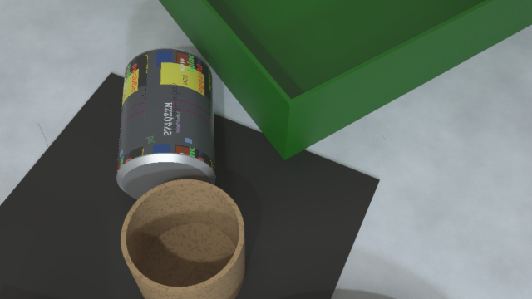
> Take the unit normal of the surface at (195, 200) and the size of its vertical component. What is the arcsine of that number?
0°
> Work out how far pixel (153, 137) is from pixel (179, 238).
86 mm
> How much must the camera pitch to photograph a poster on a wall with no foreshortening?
57°
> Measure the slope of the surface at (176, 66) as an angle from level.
17°
